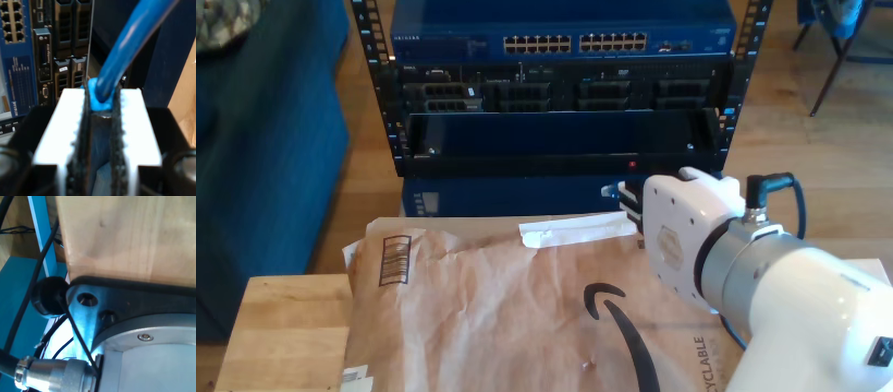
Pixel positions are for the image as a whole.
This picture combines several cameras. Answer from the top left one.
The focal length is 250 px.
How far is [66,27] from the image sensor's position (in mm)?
348

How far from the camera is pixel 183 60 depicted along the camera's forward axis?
393 millimetres

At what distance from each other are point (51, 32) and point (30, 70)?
0.07 m

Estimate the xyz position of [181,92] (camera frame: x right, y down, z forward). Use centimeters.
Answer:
(12.4, -0.9, 36.6)

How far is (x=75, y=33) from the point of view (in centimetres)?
36.0

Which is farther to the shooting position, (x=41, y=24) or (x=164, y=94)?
(x=164, y=94)

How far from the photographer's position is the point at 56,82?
406 mm

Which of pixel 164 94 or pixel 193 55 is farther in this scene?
pixel 164 94

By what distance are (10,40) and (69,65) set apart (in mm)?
93

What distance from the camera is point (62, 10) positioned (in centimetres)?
32.9

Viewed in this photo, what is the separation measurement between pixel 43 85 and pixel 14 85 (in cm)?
4.3

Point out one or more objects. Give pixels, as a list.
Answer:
- cable (128, 53)

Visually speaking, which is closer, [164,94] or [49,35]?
[49,35]

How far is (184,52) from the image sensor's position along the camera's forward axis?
0.39 meters

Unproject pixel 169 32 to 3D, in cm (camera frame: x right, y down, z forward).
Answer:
(11.9, -10.8, 40.9)

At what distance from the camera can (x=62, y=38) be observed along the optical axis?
14.09 inches

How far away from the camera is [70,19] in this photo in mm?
343

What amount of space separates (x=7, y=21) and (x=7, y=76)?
8.6 cm
